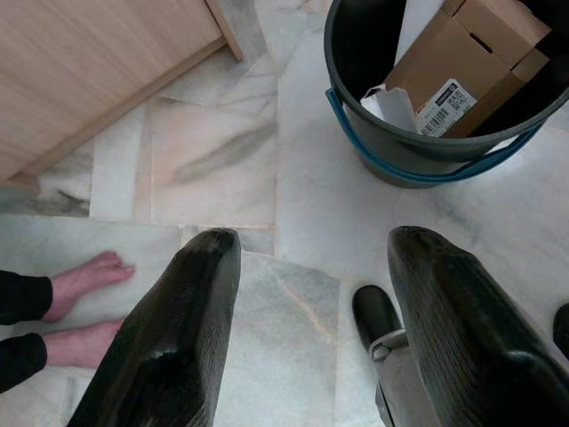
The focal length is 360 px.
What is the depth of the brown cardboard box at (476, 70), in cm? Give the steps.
Real span ≈ 15.3 cm
Opposite edges: (429, 23), (506, 100)
Apparent span = √((506 - 429)² + (100 - 23)²) = 109 px
Distance = focal length · real span / apparent span = 360 · 15.3 / 109 = 50.5 cm
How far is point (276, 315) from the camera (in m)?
0.649
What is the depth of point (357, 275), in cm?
63.9
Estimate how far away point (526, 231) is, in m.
0.599
